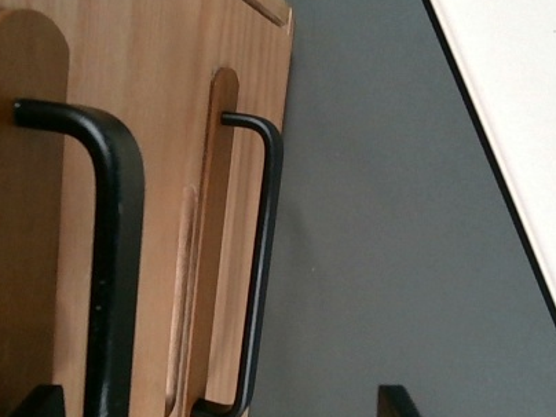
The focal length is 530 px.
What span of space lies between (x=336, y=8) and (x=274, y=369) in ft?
0.915

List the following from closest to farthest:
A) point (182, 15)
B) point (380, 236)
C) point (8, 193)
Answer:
1. point (8, 193)
2. point (182, 15)
3. point (380, 236)

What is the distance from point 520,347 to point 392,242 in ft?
0.368

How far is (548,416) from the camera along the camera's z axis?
0.374 metres

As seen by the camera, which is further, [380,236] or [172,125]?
[380,236]

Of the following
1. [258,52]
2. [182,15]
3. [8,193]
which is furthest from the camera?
[258,52]

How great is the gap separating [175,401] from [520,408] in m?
0.249

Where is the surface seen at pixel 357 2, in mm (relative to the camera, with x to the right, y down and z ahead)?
(55, -145, 375)

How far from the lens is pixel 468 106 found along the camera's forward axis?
0.364m

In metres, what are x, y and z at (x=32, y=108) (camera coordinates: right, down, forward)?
(-0.061, -0.025, 0.128)

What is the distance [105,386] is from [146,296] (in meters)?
0.098

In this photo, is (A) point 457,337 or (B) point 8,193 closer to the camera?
(B) point 8,193

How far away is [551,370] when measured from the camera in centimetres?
37.0

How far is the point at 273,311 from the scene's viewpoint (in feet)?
1.378

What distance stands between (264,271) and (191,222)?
0.051 m

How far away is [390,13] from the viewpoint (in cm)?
37.0

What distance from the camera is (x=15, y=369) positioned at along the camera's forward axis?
141 millimetres

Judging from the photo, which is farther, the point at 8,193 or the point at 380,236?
the point at 380,236

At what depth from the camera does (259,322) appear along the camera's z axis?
294 mm

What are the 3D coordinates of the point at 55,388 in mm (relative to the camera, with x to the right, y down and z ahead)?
(-58, 47, 134)

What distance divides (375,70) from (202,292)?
0.660ft

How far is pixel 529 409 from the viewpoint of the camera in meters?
0.377

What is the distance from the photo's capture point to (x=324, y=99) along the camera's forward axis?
0.390 m
